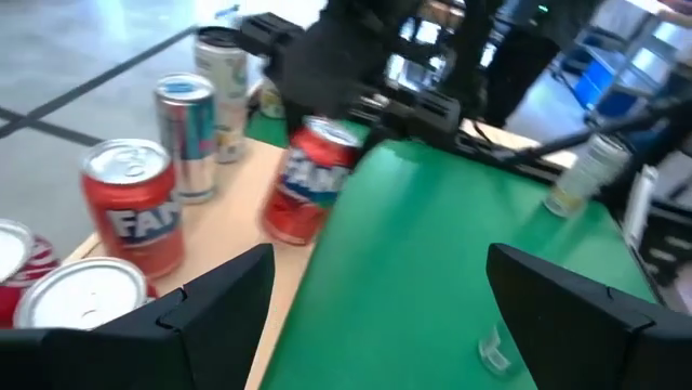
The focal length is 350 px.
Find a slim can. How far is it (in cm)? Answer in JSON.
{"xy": [184, 93], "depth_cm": 32.8}
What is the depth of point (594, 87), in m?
3.486
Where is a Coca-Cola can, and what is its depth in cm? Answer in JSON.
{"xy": [90, 291], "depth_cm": 18.6}
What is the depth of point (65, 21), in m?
2.340
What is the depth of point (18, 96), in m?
1.667
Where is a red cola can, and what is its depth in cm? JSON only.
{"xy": [29, 260], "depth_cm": 19.4}
